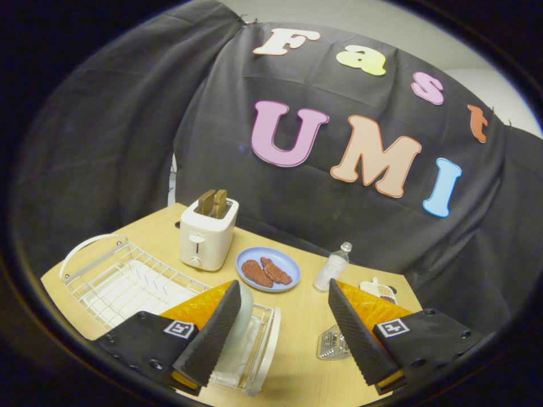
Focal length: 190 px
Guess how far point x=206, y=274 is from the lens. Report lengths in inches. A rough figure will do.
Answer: The depth is 18 in.
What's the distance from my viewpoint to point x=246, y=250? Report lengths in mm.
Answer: It's roughly 557 mm from the lens.
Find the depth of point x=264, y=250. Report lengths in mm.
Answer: About 589 mm.
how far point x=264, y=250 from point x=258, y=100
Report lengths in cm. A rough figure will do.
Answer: 70 cm or so.
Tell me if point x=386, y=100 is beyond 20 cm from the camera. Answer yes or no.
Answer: Yes.
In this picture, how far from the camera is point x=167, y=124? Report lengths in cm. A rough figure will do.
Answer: I'd say 70 cm.
